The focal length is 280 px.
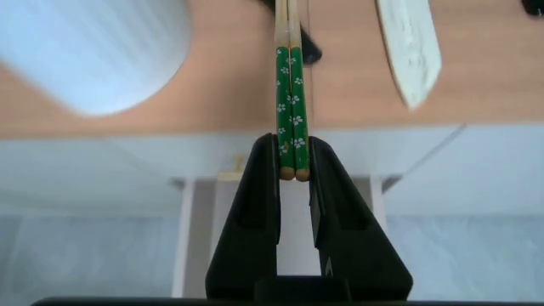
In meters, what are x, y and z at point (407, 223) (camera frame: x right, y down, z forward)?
(0.471, 0.245, 0.952)

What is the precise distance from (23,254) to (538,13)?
1.52m

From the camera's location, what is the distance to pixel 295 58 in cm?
15.0

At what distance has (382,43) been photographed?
0.29 m

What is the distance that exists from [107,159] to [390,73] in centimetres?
38.4

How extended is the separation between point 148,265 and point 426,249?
0.96m

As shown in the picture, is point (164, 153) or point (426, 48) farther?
point (164, 153)

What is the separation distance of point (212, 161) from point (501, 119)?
353mm

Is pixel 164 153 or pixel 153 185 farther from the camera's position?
pixel 153 185

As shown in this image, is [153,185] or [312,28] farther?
[153,185]

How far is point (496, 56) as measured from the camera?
0.29 m

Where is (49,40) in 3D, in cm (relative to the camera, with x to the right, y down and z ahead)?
(-15.6, -7.9, 19.3)

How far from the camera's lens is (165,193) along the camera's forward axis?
605 mm

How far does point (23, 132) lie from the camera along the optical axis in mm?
288

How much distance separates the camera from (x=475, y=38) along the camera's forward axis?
299mm

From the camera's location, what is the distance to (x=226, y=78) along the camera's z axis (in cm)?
29.2

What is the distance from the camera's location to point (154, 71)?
0.851 feet

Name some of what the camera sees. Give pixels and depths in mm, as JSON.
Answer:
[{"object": "white utensil", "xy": [408, 48], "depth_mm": 281}]
